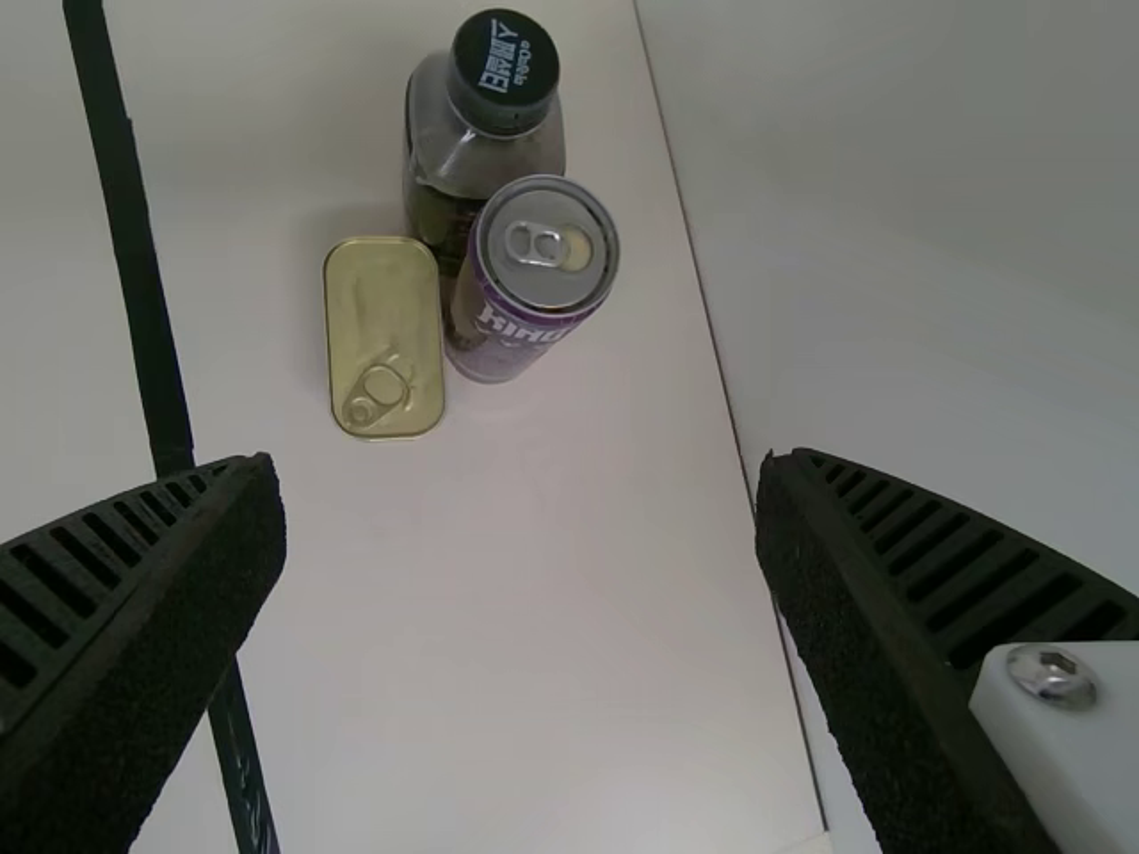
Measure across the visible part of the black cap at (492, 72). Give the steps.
Physical span ≈ 3.9 cm
Opposite edges: (451, 72), (559, 72)
Span in pixels = 559 − 451 = 108 px
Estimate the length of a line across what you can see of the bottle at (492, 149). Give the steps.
Physical span ≈ 6.4 cm
Opposite edges: (406, 149), (563, 149)
Span in pixels = 563 − 406 = 157 px
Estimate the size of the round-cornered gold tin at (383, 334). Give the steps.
Physical span ≈ 9.9 cm
Opposite edges: (379, 238), (389, 437)
Span in pixels = √((389 − 379)² + (437 − 238)²) = 199 px
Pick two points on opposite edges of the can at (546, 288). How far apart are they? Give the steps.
Physical span ≈ 5.2 cm
Opposite edges: (465, 262), (599, 305)
Span in pixels = √((599 − 465)² + (305 − 262)²) = 141 px
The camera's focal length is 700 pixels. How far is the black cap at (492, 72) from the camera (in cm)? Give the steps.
Distance from the camera = focal length × physical span / span in pixels = 700 × 3.9 / 108 = 25.3 cm
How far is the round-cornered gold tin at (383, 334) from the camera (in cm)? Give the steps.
Distance from the camera = focal length × physical span / span in pixels = 700 × 9.9 / 199 = 34.8 cm
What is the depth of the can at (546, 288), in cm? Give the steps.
Distance from the camera = focal length × physical span / span in pixels = 700 × 5.2 / 141 = 25.8 cm
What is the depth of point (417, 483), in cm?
38.4
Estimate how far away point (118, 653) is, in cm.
7.0
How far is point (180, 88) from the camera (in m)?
0.374
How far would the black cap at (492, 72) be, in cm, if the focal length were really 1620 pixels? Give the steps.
Distance from the camera = focal length × physical span / span in pixels = 1620 × 3.9 / 108 = 58.5 cm
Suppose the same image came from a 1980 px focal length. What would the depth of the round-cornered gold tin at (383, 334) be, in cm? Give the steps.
Distance from the camera = focal length × physical span / span in pixels = 1980 × 9.9 / 199 = 98.5 cm
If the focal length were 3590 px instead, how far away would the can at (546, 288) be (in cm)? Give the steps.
Distance from the camera = focal length × physical span / span in pixels = 3590 × 5.2 / 141 = 132.4 cm
